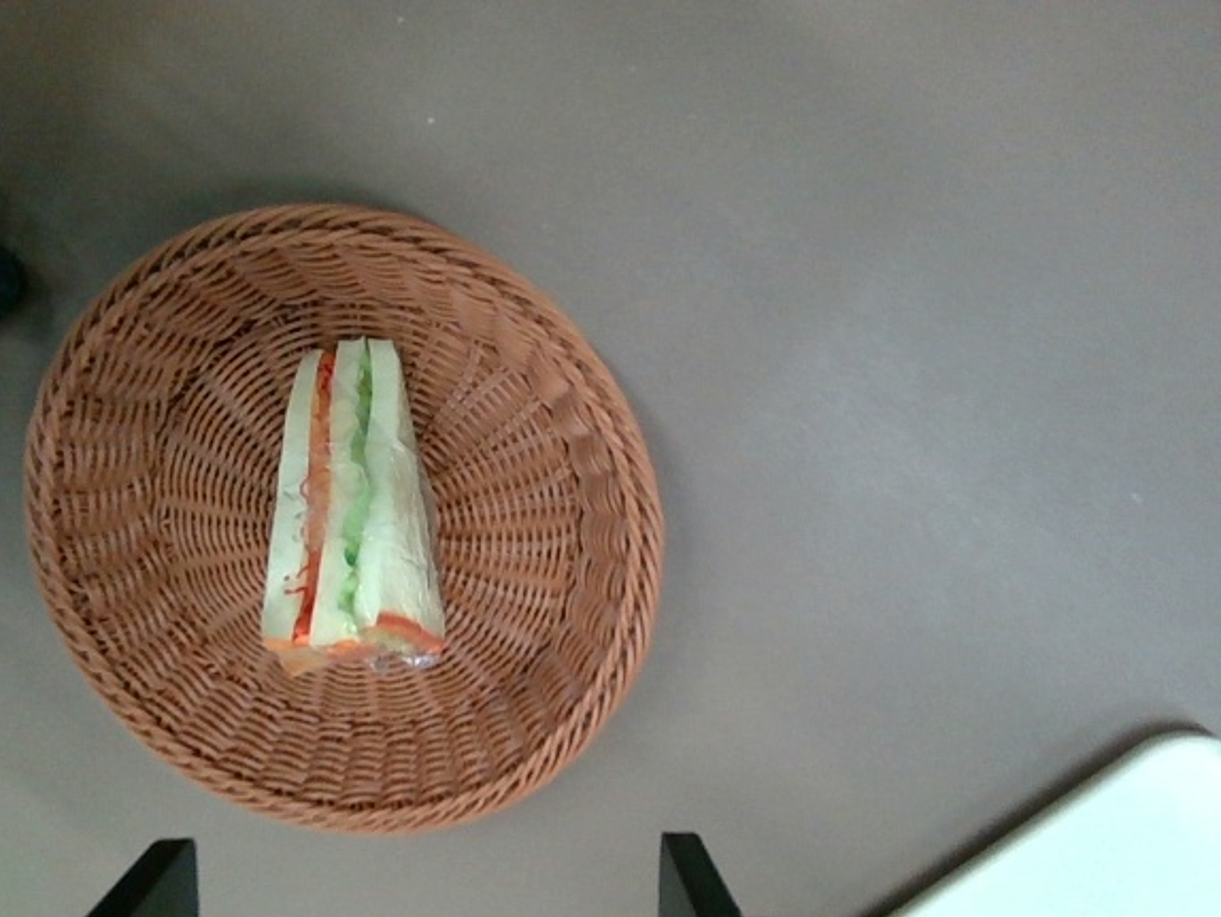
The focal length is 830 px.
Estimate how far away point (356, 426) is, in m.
0.342
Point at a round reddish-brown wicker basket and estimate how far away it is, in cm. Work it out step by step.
Position in the image: (154, 430)
Endpoints: (111, 286), (577, 753)
Span in pixels = √((577 - 111)² + (753 - 286)²) = 660 px
True span ≈ 28.9 cm
Distance = focal length × true span / span in pixels = 830 × 28.9 / 660 = 36.3 cm
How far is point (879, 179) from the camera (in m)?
0.358
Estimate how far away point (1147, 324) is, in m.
0.364
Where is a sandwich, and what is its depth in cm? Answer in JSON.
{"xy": [354, 590], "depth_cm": 30.5}
